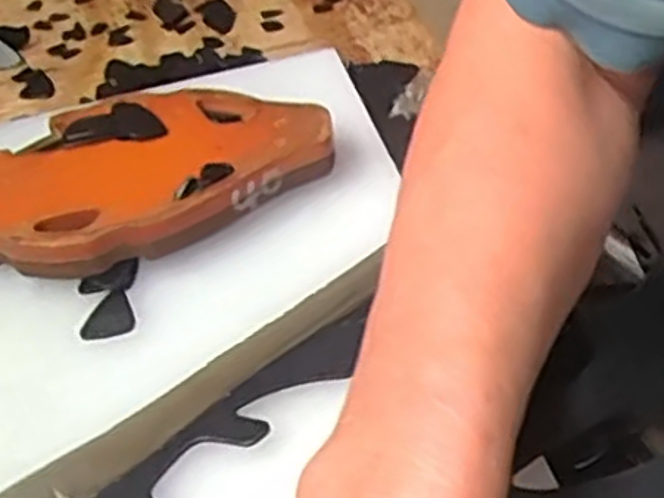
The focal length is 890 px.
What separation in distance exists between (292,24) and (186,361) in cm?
31.7

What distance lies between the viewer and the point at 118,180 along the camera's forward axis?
0.43 meters

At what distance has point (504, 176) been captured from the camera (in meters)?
0.29

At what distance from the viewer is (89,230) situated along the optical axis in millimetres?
401

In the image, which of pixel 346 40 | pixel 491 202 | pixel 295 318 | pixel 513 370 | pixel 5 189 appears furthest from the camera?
pixel 346 40

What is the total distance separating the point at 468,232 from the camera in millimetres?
286

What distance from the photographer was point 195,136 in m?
0.45

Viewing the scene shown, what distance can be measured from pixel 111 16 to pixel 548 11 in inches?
16.47

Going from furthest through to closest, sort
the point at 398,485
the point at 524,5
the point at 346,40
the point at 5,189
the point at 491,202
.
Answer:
the point at 346,40 > the point at 5,189 > the point at 524,5 > the point at 491,202 > the point at 398,485

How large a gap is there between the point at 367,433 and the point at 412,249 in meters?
0.07

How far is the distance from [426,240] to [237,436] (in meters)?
0.11

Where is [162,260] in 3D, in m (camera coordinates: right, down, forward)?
(-0.079, 0.005, 0.417)

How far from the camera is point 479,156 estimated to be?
302mm

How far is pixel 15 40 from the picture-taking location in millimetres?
628

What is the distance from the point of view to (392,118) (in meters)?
0.52

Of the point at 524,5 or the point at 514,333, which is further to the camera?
the point at 524,5

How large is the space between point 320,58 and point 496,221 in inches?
11.07

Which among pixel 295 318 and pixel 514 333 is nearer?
pixel 514 333

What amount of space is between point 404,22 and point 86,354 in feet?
1.12

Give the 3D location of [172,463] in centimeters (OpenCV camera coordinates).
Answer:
(-6.0, 8.0, 34.0)

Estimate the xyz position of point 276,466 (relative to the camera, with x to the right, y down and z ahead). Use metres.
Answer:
(-0.021, 0.080, 0.334)

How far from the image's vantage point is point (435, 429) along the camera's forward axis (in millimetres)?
247

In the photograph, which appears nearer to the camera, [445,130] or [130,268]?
[445,130]
